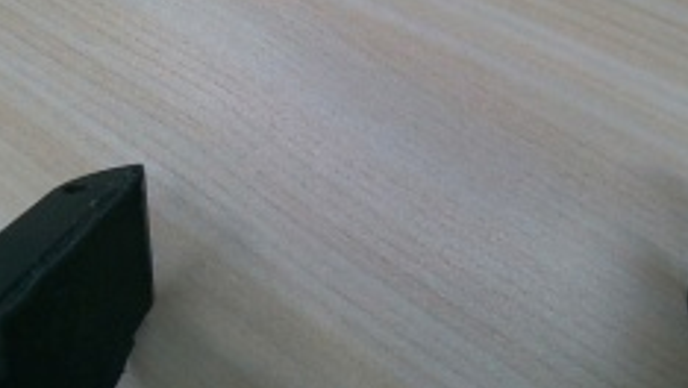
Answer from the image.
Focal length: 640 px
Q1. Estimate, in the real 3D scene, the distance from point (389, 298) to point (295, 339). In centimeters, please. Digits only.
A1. 1.6

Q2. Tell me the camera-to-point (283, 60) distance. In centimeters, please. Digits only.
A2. 12.3

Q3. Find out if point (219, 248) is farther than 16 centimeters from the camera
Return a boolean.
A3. false

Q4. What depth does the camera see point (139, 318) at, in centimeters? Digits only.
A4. 9.8

